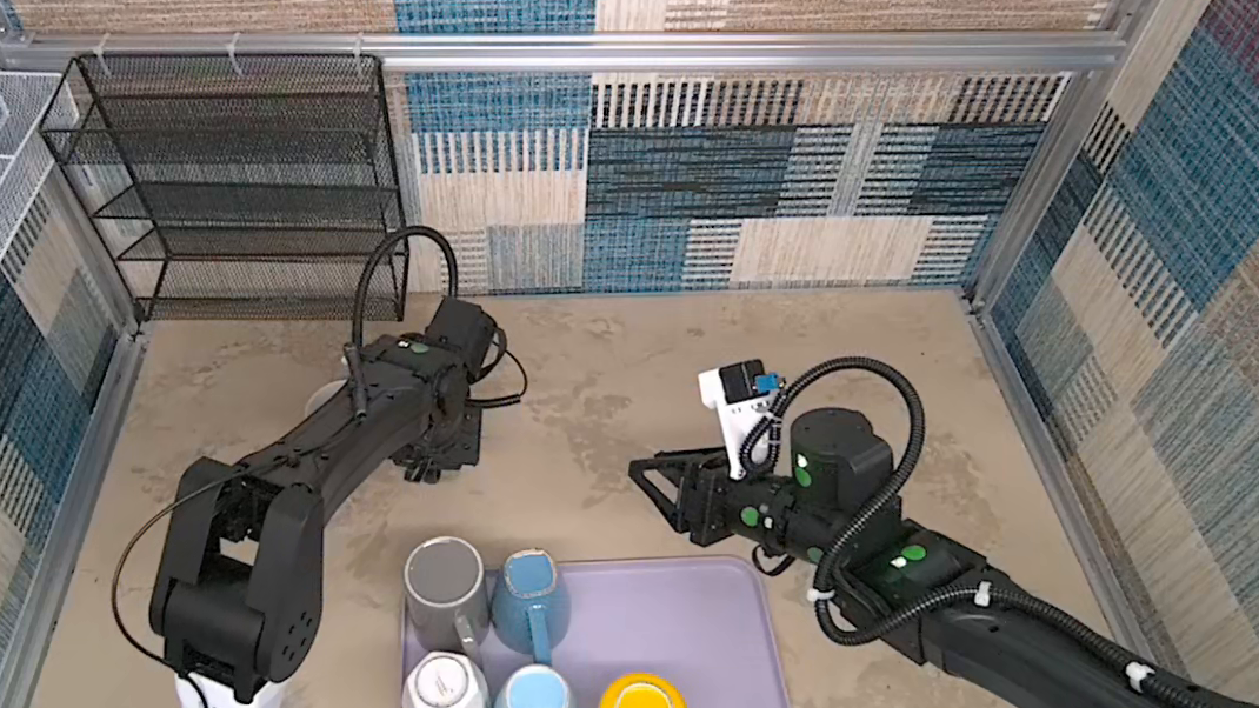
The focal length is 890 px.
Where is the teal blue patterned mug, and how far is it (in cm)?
(530, 608), 84.8 cm
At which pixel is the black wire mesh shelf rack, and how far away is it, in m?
(222, 186), 1.122 m
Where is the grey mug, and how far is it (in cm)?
(444, 580), 84.6 cm
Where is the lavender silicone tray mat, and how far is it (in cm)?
(670, 703), 78.2 cm
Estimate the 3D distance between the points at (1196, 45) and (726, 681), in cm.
77.6
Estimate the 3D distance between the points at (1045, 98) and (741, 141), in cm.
34.8
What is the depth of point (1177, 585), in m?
0.918
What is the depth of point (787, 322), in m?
1.208
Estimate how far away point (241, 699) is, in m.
0.567
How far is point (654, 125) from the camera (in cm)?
107.4
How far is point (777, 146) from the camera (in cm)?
110.0
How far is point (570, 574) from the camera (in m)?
0.977
